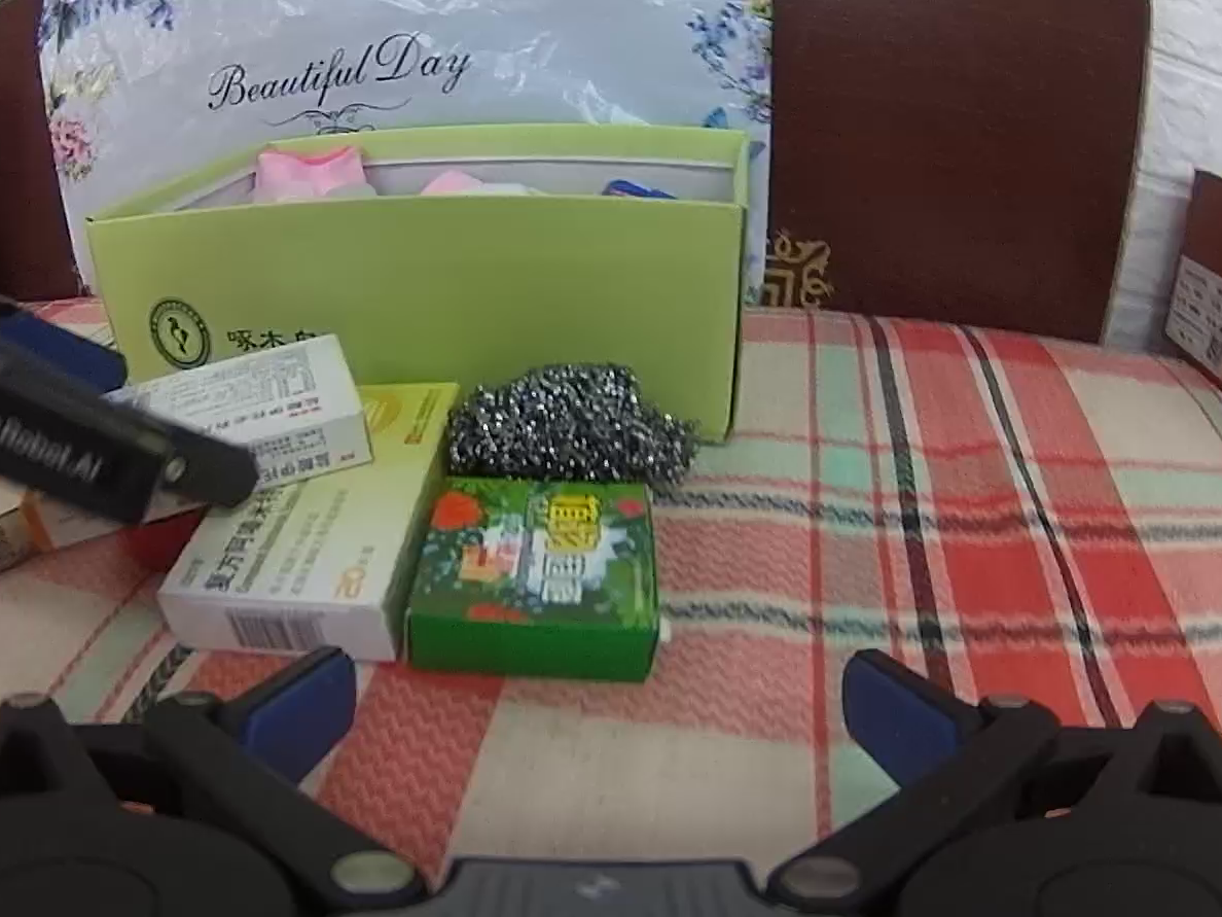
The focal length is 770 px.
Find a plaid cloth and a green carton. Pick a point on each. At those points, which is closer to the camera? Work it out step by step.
Plaid cloth: at (1070, 527), depth ~ 23.0 cm
Green carton: at (533, 578), depth ~ 19.2 cm
Comparison: 19.2 < 23.0
Closer: green carton
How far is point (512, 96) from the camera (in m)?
0.369
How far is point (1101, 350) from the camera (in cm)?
34.5
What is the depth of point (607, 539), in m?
0.206
